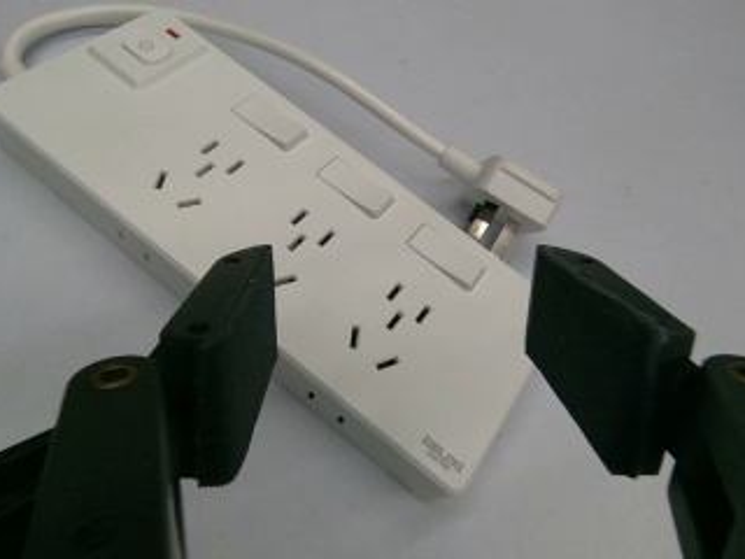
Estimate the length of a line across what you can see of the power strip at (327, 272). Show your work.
Actual size ≈ 21.1 cm
Edge pixels: (59, 58), (506, 416)
Size in pixels = sqrt((506 - 59)^2 + (416 - 58)^2) = 573 px
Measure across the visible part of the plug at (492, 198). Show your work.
Actual size ≈ 5.0 cm
Edge pixels: (440, 165), (540, 229)
Size in pixels = sqrt((540 - 440)^2 + (229 - 165)^2) = 119 px
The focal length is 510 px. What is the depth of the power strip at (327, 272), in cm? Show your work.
Depth = focal length * actual size / size in pixels = 510 * 21.1 / 573 = 18.8 cm
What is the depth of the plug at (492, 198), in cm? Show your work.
Depth = focal length * actual size / size in pixels = 510 * 5.0 / 119 = 21.4 cm
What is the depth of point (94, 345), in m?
0.170
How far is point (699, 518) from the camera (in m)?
0.067
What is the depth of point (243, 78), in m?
0.210
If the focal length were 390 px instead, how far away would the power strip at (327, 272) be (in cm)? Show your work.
Depth = focal length * actual size / size in pixels = 390 * 21.1 / 573 = 14.4 cm
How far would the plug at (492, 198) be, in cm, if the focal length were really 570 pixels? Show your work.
Depth = focal length * actual size / size in pixels = 570 * 5.0 / 119 = 23.9 cm
